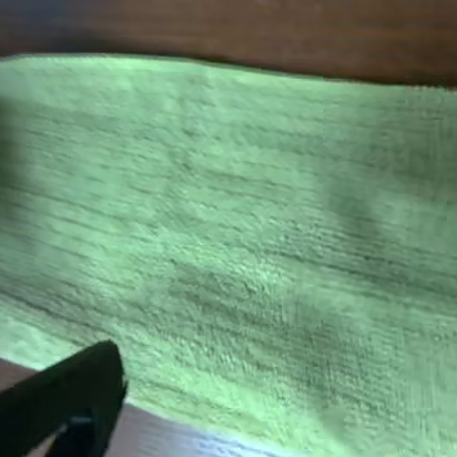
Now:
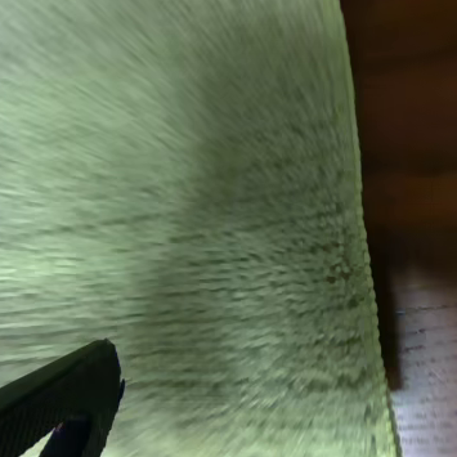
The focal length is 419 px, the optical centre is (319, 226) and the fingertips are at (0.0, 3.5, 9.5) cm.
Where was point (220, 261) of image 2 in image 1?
[392, 324]
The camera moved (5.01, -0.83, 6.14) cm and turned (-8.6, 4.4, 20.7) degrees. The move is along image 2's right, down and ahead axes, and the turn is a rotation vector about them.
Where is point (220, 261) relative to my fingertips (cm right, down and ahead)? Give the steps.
Match in image 1: (392, 324)
Lens distortion: small
With the camera's turn undone = (392, 324) rotated by (8.6, -4.4, -20.7) degrees = (377, 235)
Shift in x = 377 - 220 = 157 px
Pixels from centre = 377 - 319 = 58 px
Depth = (focal length * move right - pixels from centre * move ahead) / shift = (419 * 5.01 - 58 * 6.14) / 157 = (2099.19 - 356.12) / 157 = 1743.07 / 157 = 11.1 cm
Right of the camera = (x - centre x) * depth / focal length = (220 - 319) * 11.1 / 419 = -2.6 cm
Down from the camera = (y - centre y) * depth / focal length = (261 - 226) * 11.1 / 419 = 0.9 cm
From the fingertips = (right, down, depth) - fingertips = (-2.6, 0.9, 11.1) - (0.0, 3.5, 9.5) = (-2.6, -2.6, 1.6) cm
Between the fingers? no
